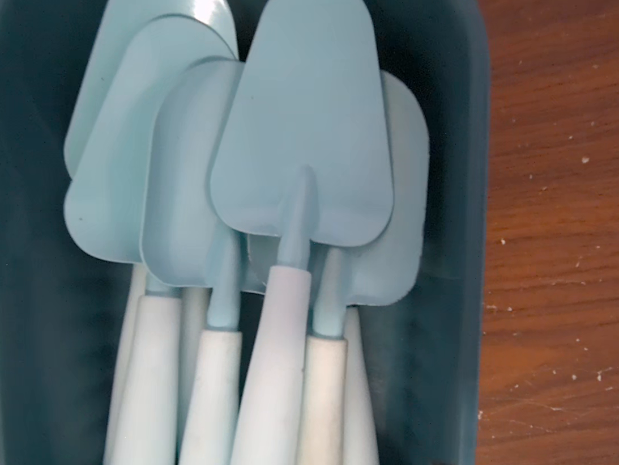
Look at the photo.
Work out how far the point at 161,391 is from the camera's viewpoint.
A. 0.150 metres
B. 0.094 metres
A. 0.150 metres
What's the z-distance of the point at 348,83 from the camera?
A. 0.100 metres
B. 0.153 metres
B. 0.153 metres
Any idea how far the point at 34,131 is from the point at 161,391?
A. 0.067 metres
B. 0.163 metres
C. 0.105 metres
C. 0.105 metres
